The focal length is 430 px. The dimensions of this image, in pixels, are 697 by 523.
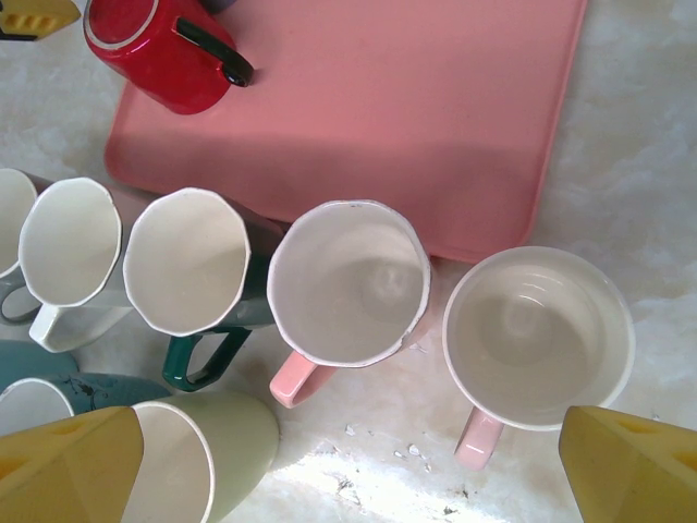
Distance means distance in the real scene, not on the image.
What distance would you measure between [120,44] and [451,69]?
245 millimetres

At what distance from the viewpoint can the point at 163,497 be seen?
27.2cm

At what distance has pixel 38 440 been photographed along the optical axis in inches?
2.91

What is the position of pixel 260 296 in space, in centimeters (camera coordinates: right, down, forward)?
(-5.0, 1.8, 24.5)

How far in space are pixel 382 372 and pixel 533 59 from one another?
0.248 meters

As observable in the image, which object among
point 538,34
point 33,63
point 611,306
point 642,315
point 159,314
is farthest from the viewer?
point 33,63

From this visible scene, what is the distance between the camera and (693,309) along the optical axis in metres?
0.259

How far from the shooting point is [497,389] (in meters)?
0.233

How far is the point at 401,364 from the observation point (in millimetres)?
306

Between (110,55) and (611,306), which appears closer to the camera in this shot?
(611,306)

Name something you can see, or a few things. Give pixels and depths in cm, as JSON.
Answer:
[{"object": "red mug", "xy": [163, 48], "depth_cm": 32.2}]

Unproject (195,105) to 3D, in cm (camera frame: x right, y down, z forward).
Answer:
(-13.6, -14.3, 37.8)

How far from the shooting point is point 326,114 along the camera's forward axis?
0.347m

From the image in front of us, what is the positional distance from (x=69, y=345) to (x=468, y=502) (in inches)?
11.50

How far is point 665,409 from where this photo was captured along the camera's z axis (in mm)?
256

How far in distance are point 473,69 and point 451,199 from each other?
100 mm

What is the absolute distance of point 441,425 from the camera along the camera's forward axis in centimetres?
29.3

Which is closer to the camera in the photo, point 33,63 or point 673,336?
point 673,336
